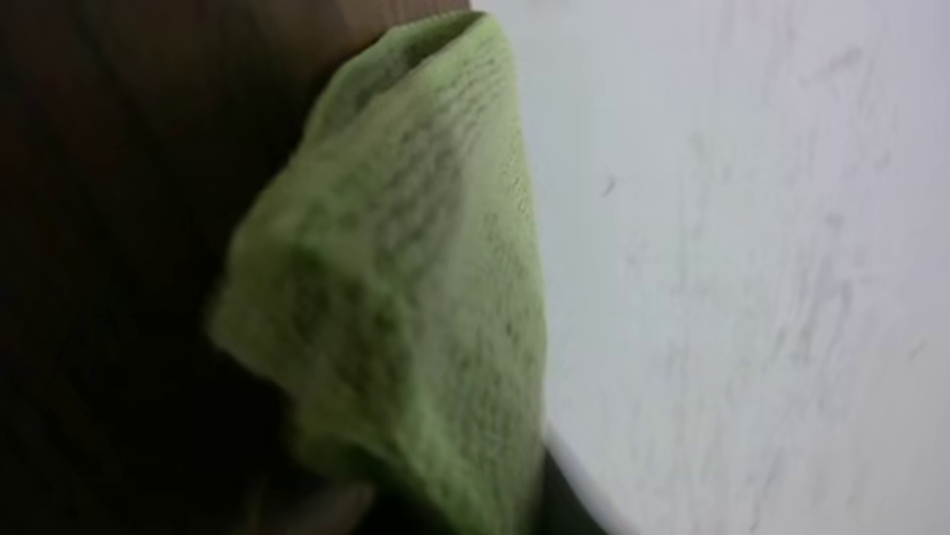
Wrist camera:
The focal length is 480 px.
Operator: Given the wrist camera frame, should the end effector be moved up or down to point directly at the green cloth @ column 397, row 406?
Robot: up
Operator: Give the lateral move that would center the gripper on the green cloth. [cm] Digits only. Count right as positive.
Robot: -1.2
